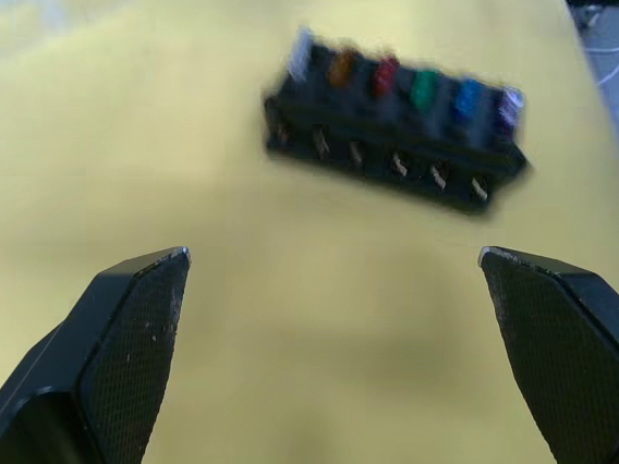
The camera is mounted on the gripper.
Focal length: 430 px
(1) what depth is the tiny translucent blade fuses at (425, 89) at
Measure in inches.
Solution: 6.6 inches
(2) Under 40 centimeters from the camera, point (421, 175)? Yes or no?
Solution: yes
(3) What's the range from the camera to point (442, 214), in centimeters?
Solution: 18.2 centimeters
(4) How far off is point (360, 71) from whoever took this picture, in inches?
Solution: 7.0 inches
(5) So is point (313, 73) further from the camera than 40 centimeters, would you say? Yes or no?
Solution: no
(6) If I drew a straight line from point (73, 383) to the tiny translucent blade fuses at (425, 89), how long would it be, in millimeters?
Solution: 156 millimeters
